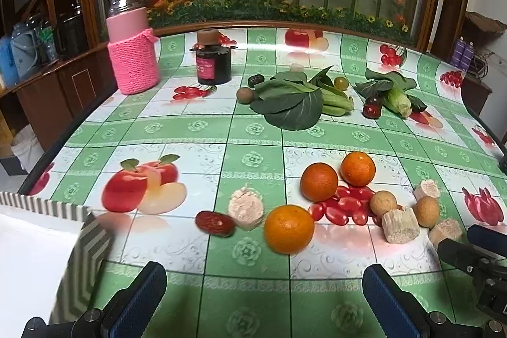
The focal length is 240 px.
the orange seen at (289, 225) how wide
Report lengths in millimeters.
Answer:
33 mm
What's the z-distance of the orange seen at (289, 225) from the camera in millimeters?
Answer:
151 mm
